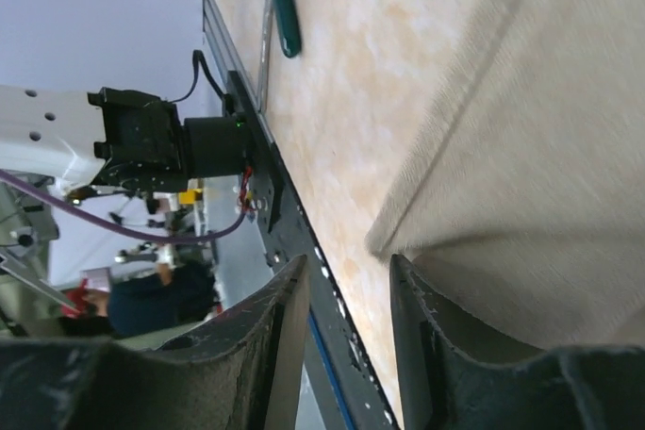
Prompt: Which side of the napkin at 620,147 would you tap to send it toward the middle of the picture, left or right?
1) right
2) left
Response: 1

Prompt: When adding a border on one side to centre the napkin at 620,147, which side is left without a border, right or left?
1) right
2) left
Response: 2

